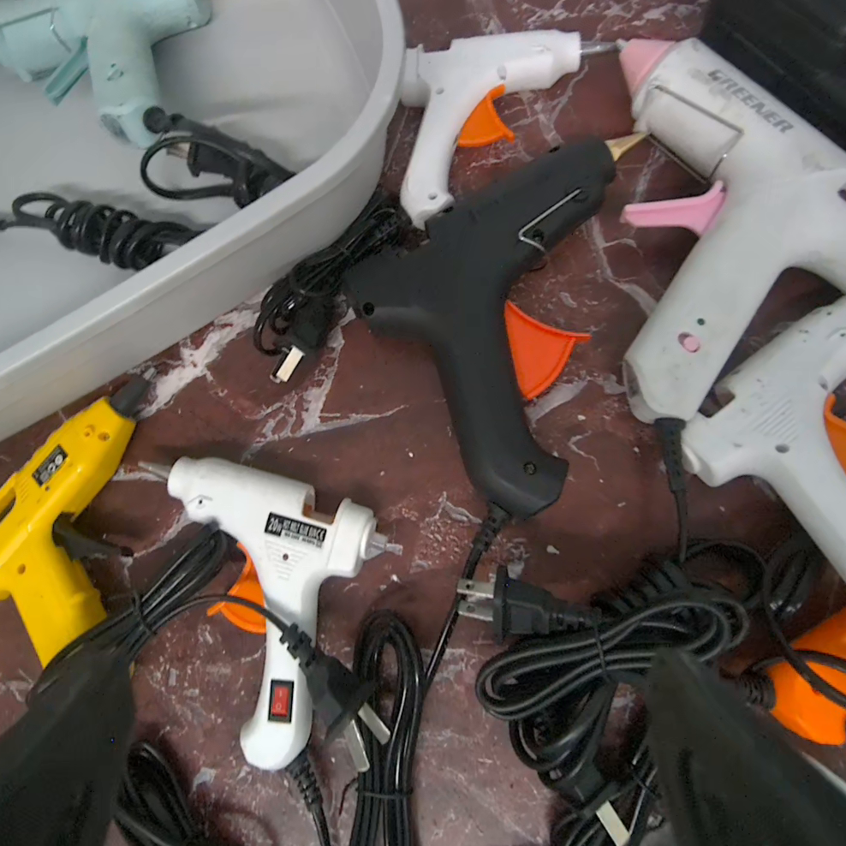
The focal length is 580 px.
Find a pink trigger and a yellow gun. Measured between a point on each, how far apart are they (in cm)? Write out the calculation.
Pink trigger: pixel (686, 213), depth: about 27.9 cm
Yellow gun: pixel (7, 559), depth: about 28.6 cm
Difference across the image: about 36.8 cm
Depth difference = 28.6 - 27.9 = 0.7 cm
Distance = sqrt(difference across the image^2 + depth difference^2) = sqrt(36.8^2 + 0.7^2) = 36.8 cm
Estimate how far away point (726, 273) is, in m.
0.258
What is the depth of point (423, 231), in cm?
31.7
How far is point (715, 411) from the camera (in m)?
0.265
